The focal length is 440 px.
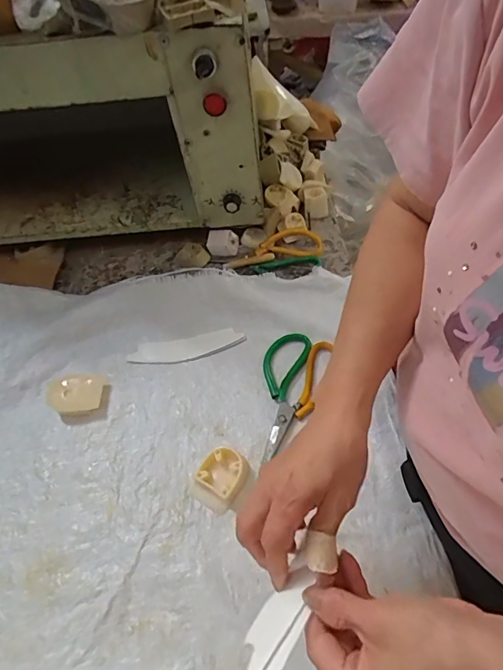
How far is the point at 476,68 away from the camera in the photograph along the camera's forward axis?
212 mm

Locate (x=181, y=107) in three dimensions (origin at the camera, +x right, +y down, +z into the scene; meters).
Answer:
(-0.085, -0.279, 0.529)

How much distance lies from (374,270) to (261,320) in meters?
0.288

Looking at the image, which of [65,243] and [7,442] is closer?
[7,442]

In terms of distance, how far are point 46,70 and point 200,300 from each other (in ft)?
1.078

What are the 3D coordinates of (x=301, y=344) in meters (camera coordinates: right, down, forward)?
(0.068, 0.011, 0.595)

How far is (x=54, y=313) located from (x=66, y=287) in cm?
6.5

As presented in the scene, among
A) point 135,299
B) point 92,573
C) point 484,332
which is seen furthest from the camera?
point 135,299

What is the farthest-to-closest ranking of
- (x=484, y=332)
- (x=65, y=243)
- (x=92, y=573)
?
(x=65, y=243) > (x=92, y=573) > (x=484, y=332)

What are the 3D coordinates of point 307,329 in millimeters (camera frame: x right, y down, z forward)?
(78, -10, 611)

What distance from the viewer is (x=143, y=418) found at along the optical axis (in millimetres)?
565

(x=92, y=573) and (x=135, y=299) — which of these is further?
(x=135, y=299)

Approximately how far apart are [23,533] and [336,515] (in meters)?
0.367

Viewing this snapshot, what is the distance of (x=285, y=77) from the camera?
7.940 ft

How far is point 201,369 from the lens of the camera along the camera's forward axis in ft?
1.949

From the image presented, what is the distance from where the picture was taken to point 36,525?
505mm

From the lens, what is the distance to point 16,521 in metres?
0.509

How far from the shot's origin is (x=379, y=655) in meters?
0.262

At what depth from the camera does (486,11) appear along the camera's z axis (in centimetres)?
19.8

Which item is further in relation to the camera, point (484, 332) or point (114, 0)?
point (114, 0)

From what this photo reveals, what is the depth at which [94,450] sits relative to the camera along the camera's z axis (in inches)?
21.49

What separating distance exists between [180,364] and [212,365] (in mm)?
43

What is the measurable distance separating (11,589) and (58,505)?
8.1 centimetres
